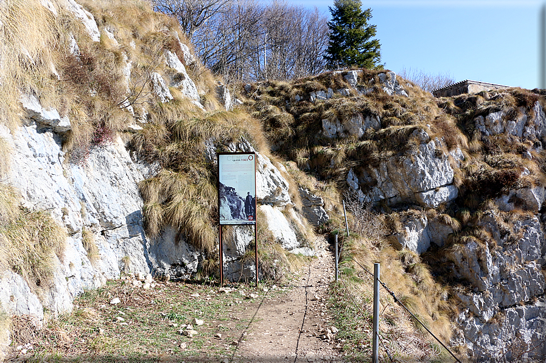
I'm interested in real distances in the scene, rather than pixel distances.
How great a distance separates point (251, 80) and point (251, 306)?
61.0ft

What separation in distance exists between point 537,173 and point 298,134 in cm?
986

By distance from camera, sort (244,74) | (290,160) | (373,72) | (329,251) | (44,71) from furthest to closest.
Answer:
(244,74), (373,72), (290,160), (329,251), (44,71)

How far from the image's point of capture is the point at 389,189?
12.8 meters

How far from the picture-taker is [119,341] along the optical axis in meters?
4.14

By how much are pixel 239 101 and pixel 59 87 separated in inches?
370

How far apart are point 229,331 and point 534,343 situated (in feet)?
39.1

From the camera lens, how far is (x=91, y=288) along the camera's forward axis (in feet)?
17.8

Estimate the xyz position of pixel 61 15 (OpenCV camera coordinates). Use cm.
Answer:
(-482, -379, 732)

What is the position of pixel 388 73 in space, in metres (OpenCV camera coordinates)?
(5.72, -5.37, 15.95)

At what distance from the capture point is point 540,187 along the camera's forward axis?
12.5m

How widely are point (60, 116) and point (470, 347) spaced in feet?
42.5

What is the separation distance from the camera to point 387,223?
12.1 meters

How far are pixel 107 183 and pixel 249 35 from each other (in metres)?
17.4

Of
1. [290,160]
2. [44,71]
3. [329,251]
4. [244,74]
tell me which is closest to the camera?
[44,71]

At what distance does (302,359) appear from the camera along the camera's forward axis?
414 cm

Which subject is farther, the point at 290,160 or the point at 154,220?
the point at 290,160

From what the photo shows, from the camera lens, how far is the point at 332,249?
993 cm

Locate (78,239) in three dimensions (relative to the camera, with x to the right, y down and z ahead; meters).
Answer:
(-3.39, 1.01, 5.57)

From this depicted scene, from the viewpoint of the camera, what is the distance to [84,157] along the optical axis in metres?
6.42

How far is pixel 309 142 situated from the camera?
14.1m

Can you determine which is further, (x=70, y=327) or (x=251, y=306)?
(x=251, y=306)

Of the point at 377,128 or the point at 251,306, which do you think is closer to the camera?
the point at 251,306
